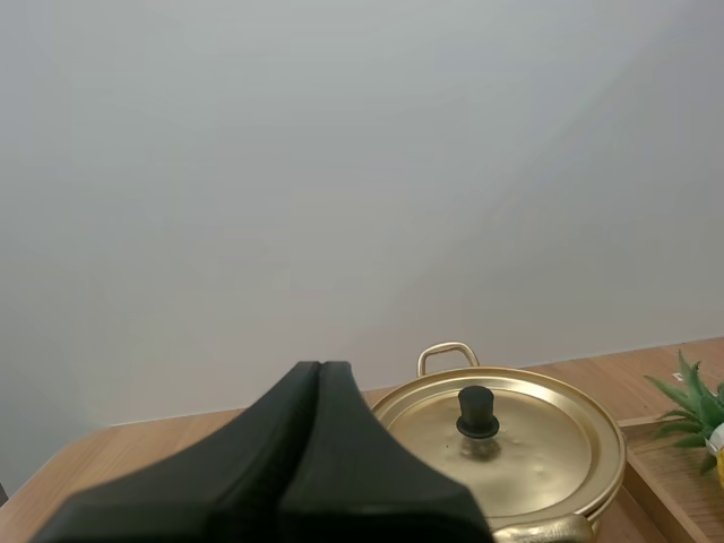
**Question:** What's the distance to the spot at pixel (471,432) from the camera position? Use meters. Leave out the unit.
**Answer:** 0.284

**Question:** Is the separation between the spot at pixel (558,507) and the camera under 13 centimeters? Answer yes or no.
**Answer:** No

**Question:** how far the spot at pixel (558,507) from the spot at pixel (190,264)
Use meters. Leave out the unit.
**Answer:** 0.398

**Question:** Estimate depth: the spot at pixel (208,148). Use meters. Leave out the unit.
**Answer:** 0.432

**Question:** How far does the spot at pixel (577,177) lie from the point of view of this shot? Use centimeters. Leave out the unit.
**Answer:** 45.2

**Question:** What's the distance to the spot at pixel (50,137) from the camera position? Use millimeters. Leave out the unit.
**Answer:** 422

